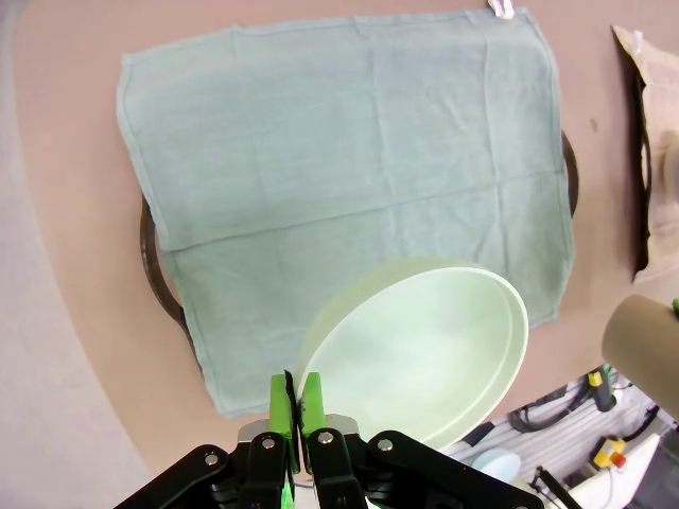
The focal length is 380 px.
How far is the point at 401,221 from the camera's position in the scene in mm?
346

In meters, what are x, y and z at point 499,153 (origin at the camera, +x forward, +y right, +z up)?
(0.347, 0.167, 0.109)

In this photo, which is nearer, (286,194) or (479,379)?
(479,379)

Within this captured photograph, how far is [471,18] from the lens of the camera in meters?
0.309

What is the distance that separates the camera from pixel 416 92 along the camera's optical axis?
0.316m

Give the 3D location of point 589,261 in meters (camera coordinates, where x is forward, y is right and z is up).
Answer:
(0.415, 0.329, 0.002)

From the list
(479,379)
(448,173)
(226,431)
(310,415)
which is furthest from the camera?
(226,431)

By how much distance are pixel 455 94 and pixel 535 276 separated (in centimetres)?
21.0

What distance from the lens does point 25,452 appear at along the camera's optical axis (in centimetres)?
120.3

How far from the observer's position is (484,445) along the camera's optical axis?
0.661 meters

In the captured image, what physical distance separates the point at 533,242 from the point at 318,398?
34.4 cm

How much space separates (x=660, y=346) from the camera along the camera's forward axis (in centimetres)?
19.6

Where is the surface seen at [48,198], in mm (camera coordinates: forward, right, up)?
(284, -260, 59)

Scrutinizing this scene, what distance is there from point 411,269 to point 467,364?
0.070m

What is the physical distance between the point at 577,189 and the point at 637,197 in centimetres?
14.5

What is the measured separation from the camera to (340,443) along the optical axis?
0.097m

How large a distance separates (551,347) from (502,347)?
36.0 cm

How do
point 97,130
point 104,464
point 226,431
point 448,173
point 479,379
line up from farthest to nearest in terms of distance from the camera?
point 104,464 > point 226,431 > point 448,173 > point 97,130 > point 479,379

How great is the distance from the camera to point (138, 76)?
27.2 centimetres

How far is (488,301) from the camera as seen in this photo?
0.146 meters

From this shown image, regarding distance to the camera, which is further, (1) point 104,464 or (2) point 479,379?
(1) point 104,464

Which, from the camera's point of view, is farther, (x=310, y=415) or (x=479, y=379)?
(x=479, y=379)

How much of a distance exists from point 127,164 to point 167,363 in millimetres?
192
